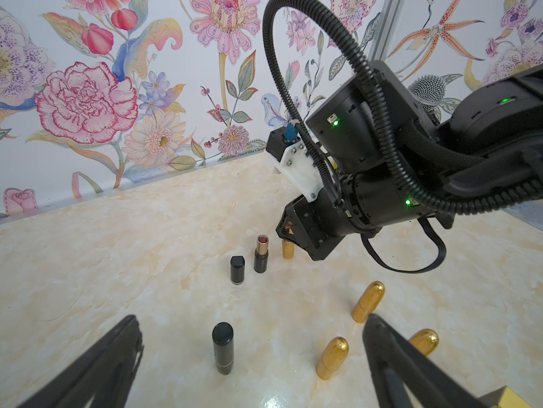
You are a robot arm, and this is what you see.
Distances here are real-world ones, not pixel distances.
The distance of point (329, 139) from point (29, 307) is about 41 cm.
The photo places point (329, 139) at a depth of 18 cm.
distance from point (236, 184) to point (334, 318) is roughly 31 cm
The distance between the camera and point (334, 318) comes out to 32 cm.
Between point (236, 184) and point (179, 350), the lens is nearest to point (179, 350).
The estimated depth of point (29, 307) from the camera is 28 cm.
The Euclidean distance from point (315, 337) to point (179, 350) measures 17 cm.
